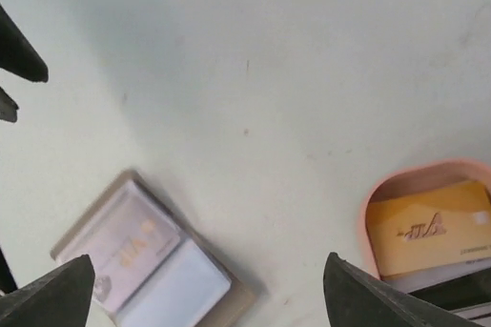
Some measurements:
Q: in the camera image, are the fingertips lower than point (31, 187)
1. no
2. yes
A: 2. yes
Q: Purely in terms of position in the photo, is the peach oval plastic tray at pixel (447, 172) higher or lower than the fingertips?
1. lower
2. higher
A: 2. higher
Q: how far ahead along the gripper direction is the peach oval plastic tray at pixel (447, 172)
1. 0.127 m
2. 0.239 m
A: 1. 0.127 m
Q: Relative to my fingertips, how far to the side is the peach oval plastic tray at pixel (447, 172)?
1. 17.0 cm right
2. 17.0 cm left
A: 1. 17.0 cm right
